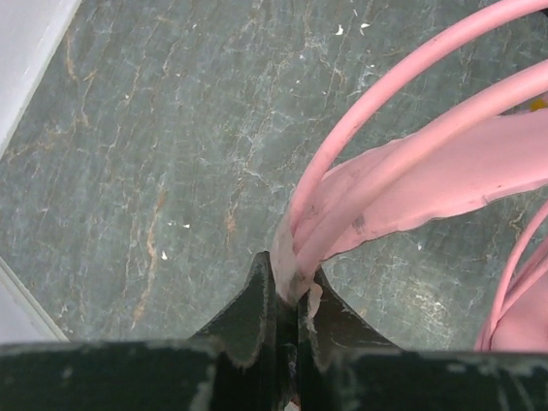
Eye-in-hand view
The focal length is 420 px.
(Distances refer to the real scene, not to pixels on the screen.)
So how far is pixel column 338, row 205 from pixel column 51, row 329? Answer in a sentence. I'd say 0.59m.
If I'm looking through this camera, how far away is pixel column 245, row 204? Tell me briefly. Maybe 0.45m.
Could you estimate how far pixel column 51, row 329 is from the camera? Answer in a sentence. It's about 0.57m away.
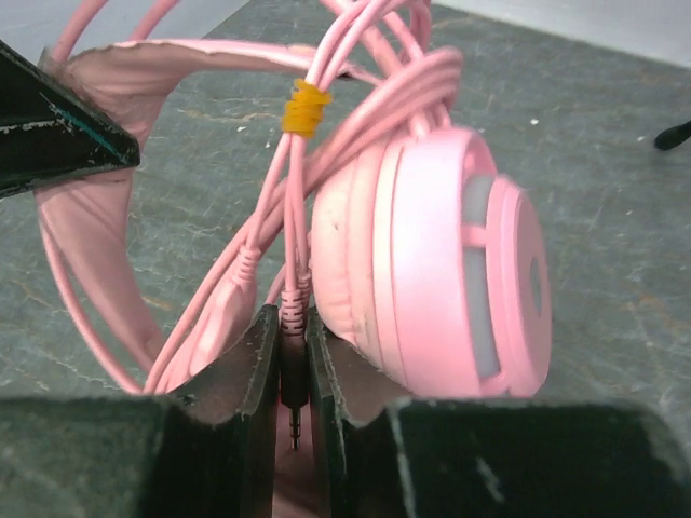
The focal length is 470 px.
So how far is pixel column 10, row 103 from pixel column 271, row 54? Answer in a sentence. I'd say 0.10m.
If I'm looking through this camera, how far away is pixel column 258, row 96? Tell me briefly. Maybe 0.58m.
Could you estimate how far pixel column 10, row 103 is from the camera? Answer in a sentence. It's about 0.15m away.
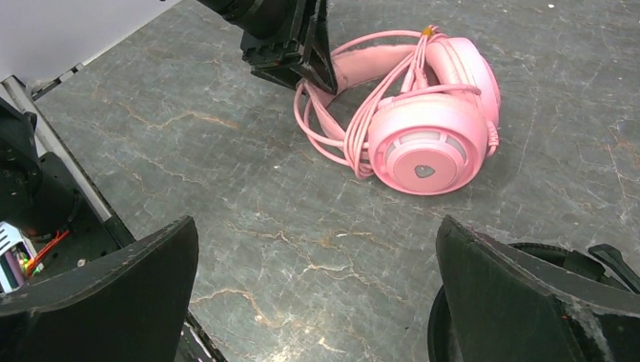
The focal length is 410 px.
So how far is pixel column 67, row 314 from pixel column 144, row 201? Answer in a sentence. I'd say 0.42m.
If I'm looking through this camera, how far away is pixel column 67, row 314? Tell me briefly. Maybe 0.07m.
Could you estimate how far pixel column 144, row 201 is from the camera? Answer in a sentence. It's about 0.46m away.
